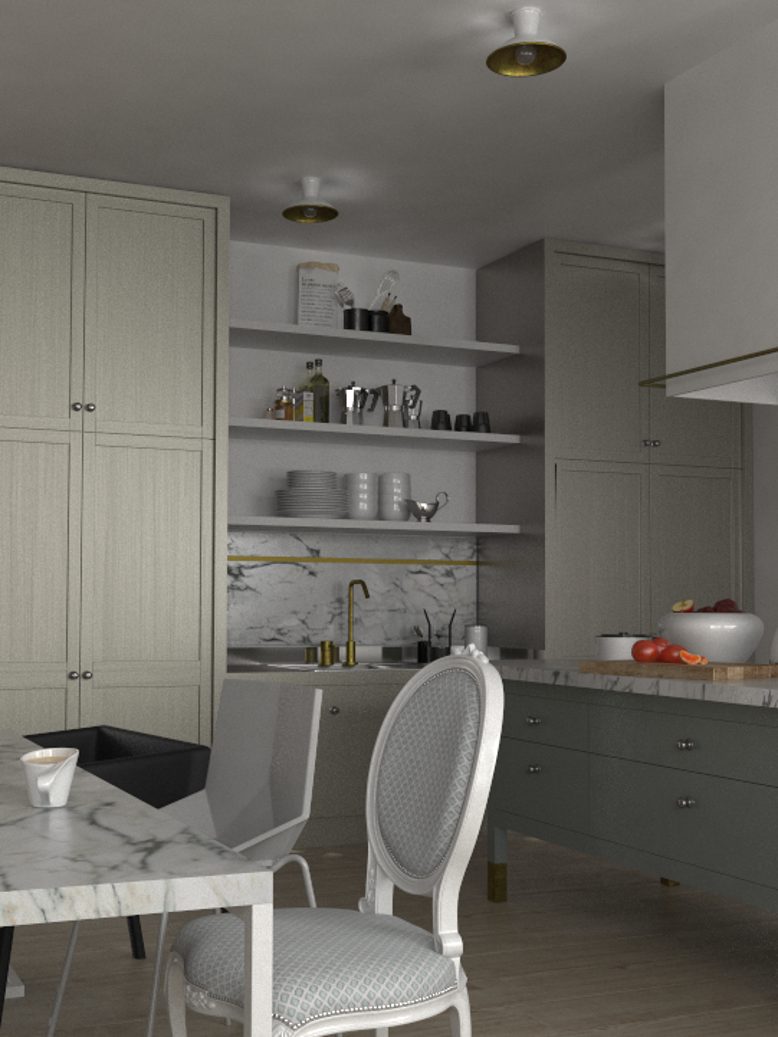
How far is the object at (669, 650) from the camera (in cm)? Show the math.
Opposite edges: (631, 653), (706, 657)
True size ≈ 19.2 cm
Size in the image = √((706 - 631)² + (657 - 653)²) = 75 px
Focal length ≈ 1280 px
Depth = focal length × true size / size in the image = 1280 × 19.2 / 75 = 327.7 cm
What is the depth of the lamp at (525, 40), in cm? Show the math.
Opposite edges: (486, 58), (566, 58)
True size ≈ 19.8 cm
Size in the image = 566 - 486 = 80 px
Depth = focal length × true size / size in the image = 1280 × 19.8 / 80 = 316.8 cm
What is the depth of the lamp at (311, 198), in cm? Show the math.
Opposite edges: (282, 213), (338, 213)
True size ≈ 19.6 cm
Size in the image = 338 - 282 = 56 px
Depth = focal length × true size / size in the image = 1280 × 19.6 / 56 = 448.0 cm
